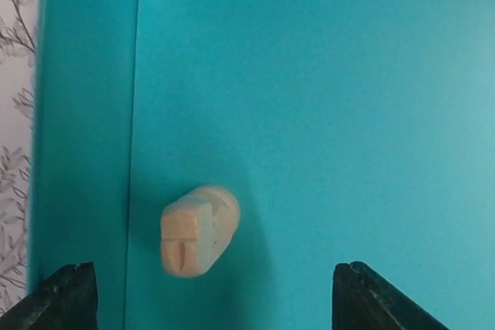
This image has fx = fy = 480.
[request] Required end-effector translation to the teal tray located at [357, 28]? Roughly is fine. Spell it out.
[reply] right four centimetres / up four centimetres / forward six centimetres
